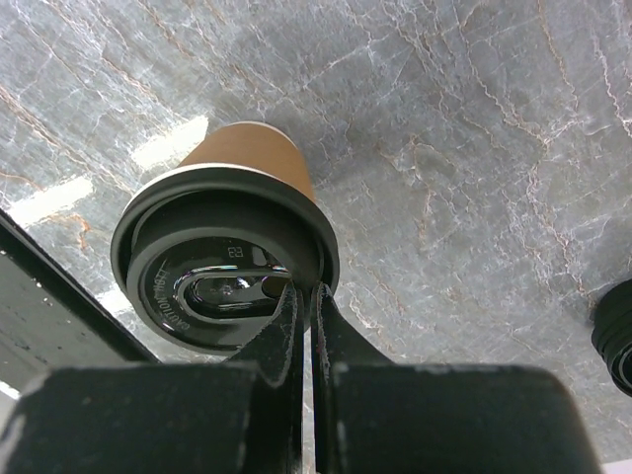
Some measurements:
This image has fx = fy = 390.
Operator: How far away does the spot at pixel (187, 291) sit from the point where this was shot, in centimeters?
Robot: 14.4
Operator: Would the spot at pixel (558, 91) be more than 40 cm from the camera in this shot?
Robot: No
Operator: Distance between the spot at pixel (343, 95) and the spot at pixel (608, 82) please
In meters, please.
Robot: 0.144
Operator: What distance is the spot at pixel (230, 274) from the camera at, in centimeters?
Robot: 13.7
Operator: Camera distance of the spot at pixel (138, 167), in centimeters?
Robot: 23.0
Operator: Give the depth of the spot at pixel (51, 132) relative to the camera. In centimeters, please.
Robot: 21.6
